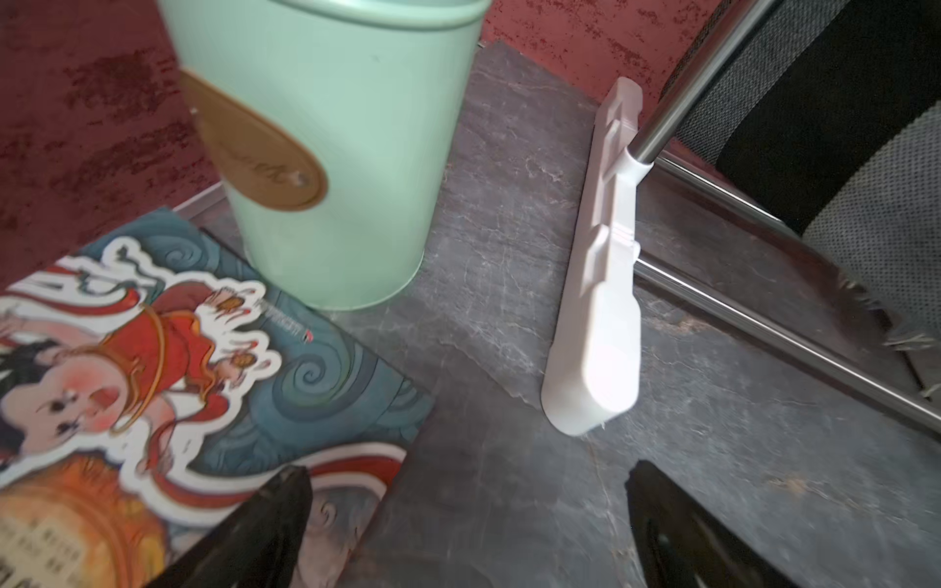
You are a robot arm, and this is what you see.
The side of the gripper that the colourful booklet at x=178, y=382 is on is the left.
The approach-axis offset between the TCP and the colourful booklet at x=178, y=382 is 4.5 cm.
